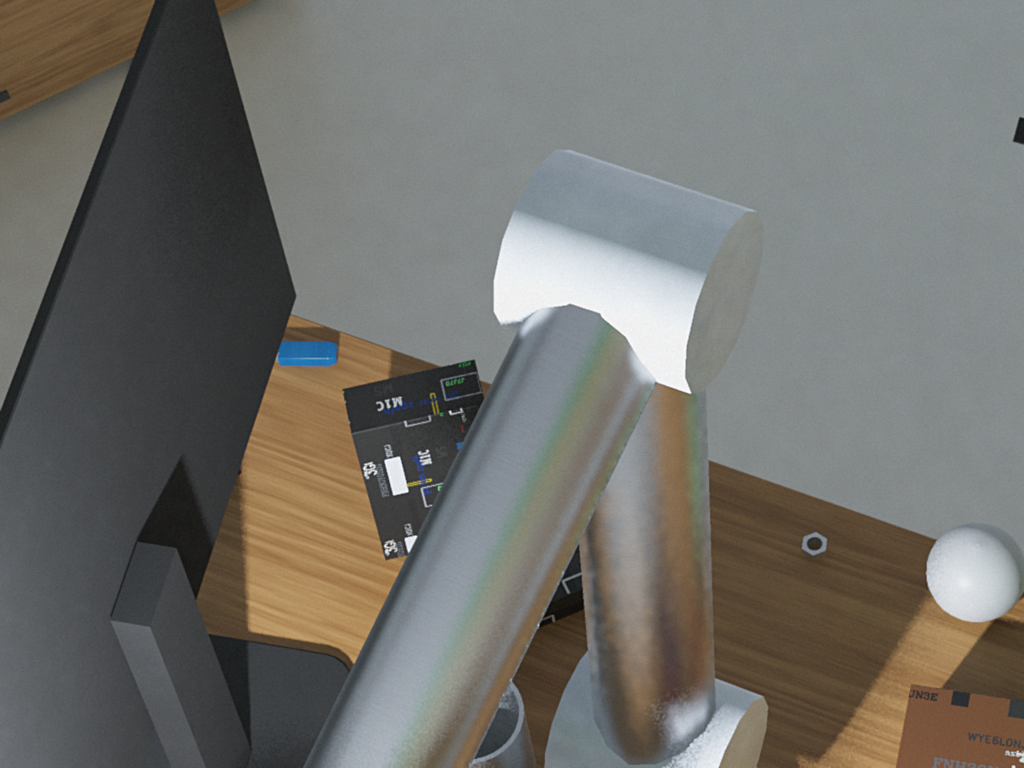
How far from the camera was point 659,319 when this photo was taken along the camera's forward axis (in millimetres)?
1708

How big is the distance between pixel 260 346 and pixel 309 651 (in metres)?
0.22

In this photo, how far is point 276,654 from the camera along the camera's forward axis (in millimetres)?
2317

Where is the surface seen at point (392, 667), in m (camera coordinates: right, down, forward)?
(-0.060, 0.142, 1.704)

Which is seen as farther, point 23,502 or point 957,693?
point 957,693

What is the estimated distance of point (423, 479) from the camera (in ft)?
7.50

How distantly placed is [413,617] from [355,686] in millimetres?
46

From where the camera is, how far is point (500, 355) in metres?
3.42

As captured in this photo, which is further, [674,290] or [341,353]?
[341,353]

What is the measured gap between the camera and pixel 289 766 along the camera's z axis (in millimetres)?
2270

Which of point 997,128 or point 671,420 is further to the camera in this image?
point 997,128

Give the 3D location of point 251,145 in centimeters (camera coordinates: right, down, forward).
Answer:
(-16.6, -15.2, 217.2)

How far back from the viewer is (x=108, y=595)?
6.647 ft

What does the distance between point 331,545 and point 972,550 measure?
0.45 meters

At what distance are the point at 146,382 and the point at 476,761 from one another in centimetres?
32.5

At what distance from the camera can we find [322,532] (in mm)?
2379

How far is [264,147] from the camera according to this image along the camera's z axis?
3.60m
